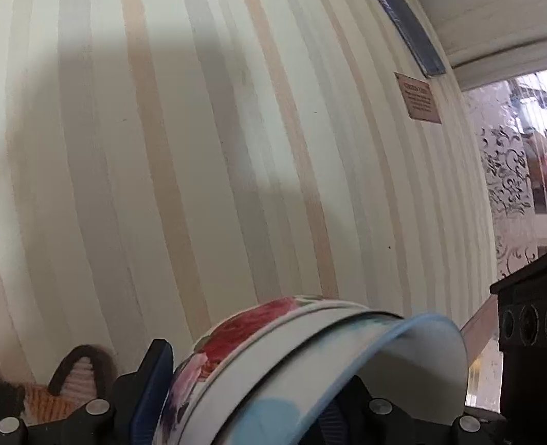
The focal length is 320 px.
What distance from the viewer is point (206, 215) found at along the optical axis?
6.12 inches

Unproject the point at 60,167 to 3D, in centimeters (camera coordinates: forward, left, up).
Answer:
(11.9, 9.6, 2.8)

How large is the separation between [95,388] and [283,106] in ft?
0.623

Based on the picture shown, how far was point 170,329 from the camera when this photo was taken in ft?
0.456

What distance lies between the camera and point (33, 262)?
10.8 centimetres

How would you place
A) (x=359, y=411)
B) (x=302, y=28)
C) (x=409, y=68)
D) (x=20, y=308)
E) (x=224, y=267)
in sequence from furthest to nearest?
(x=409, y=68) > (x=302, y=28) > (x=224, y=267) > (x=20, y=308) > (x=359, y=411)

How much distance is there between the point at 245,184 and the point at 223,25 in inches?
4.28

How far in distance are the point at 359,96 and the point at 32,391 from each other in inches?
11.25

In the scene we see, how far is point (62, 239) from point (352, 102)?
21.4 centimetres

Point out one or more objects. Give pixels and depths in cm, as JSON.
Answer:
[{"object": "cat-shaped mat", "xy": [29, 397], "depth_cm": 9.5}]

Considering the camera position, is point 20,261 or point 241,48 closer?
point 20,261

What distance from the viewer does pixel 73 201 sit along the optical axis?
12.1 centimetres

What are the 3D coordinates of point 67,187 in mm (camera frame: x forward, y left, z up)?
(120, 92, 19)

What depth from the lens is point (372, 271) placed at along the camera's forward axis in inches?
8.60

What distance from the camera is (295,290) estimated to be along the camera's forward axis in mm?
180

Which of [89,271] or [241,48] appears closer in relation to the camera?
[89,271]

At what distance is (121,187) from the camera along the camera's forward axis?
13.4cm

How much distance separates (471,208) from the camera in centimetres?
33.4
